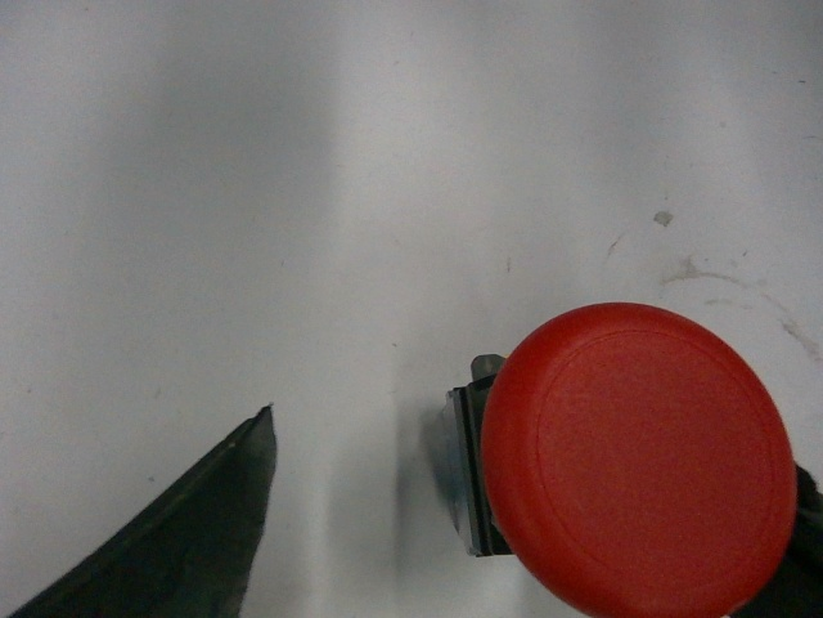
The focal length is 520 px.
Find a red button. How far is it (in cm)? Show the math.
Pixel: (638, 458)
Edges: (481, 460), (792, 460)
Size in the image = 792 − 481 = 311 px
Physical size ≈ 3.8 cm
Depth = focal length × physical size / size in the image = 520 × 3.8 / 311 = 6.4 cm
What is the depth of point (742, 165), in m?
0.156
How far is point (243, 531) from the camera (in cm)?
8.7
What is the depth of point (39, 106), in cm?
14.7
